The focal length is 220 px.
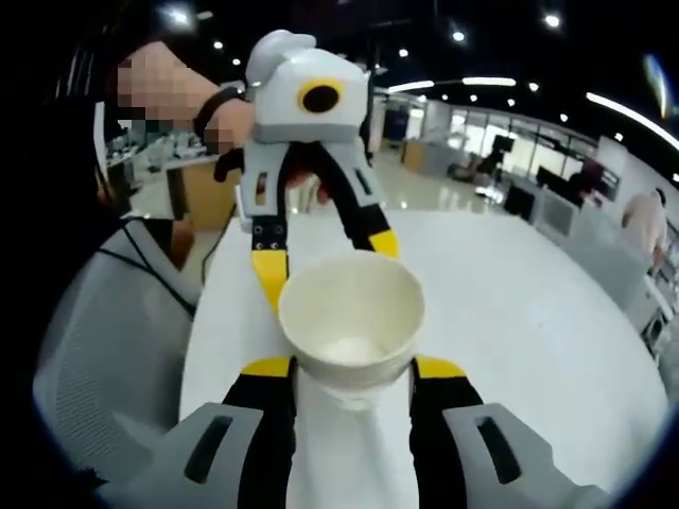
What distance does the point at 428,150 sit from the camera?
431.7cm

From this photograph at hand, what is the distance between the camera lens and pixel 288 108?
105 millimetres

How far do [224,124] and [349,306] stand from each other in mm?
198

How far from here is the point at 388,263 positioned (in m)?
0.124

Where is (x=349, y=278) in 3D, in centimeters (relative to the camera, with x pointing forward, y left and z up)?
(13.1, 0.0, -1.2)

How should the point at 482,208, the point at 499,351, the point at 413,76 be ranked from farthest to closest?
the point at 413,76 → the point at 482,208 → the point at 499,351

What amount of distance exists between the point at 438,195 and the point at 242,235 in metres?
3.678

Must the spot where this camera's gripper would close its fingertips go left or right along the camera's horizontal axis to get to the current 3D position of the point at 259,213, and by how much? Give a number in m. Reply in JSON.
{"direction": "left", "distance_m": 0.066}

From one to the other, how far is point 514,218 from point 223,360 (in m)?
1.159

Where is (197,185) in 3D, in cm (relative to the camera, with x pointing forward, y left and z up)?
(154.8, 131.2, 63.0)

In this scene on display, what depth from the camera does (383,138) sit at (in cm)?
502.7

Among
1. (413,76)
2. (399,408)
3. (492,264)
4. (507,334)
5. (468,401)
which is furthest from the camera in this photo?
(413,76)

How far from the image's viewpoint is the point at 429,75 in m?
3.753

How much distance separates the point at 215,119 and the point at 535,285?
26.71 inches

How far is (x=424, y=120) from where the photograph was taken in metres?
4.610

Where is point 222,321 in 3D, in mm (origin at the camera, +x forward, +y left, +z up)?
(277, 183, -92)

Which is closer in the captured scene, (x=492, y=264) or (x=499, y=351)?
(x=499, y=351)

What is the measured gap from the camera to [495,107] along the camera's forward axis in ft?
11.882

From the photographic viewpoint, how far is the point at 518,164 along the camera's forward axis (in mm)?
3685

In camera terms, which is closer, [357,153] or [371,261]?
[371,261]

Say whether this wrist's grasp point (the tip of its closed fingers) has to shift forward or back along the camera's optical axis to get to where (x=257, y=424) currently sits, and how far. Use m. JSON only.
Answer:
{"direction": "back", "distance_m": 0.077}

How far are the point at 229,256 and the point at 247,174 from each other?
0.334m

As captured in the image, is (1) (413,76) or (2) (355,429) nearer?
(2) (355,429)

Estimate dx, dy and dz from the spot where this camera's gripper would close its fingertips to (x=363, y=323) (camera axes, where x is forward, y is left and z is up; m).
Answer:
(0.006, 0.003, 0.015)

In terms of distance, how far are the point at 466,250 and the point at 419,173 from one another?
469.4cm

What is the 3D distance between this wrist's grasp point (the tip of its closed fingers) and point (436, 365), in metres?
0.046

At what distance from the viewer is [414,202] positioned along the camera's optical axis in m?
3.125
